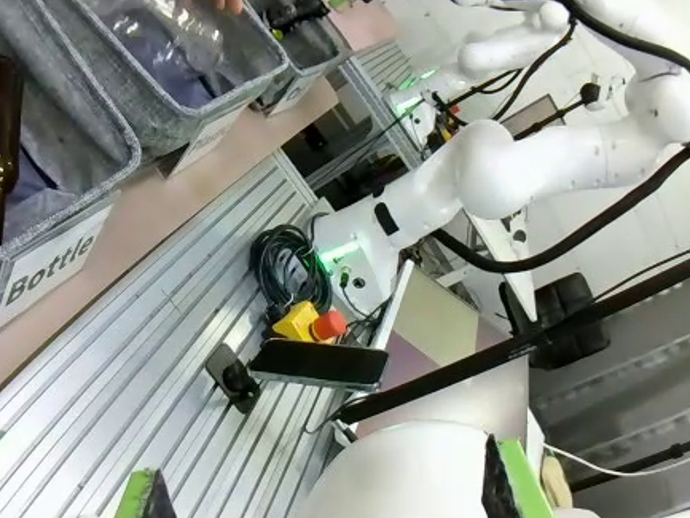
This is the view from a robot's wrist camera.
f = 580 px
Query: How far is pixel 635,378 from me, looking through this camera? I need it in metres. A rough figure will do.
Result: I'd estimate 3.1 m.
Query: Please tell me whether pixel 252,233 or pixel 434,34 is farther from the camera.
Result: The more distant is pixel 434,34.
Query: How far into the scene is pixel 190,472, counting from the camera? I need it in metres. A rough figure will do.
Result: The camera is 0.6 m from pixel 190,472.
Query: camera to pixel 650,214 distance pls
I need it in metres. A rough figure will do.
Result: 3.4 m from the camera.
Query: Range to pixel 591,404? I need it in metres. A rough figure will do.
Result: The depth is 3.2 m.
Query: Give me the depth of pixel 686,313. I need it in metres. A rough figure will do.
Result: I'd say 3.1 m.
